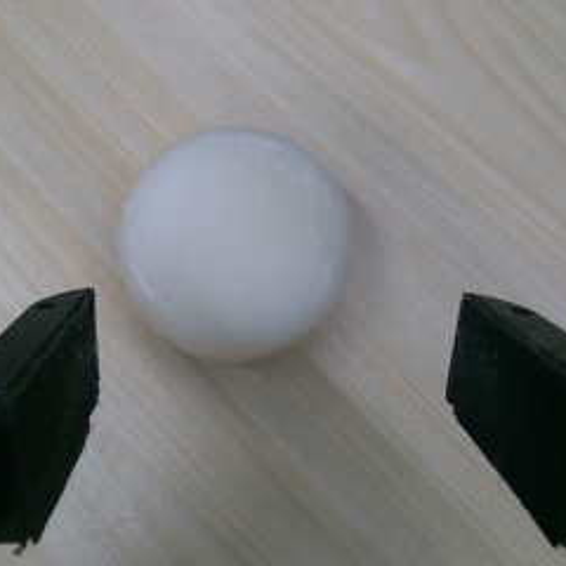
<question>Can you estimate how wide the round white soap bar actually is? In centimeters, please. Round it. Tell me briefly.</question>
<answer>6 cm or so.</answer>
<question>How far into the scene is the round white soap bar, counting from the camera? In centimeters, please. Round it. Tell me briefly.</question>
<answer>Estimated at 13 cm.</answer>
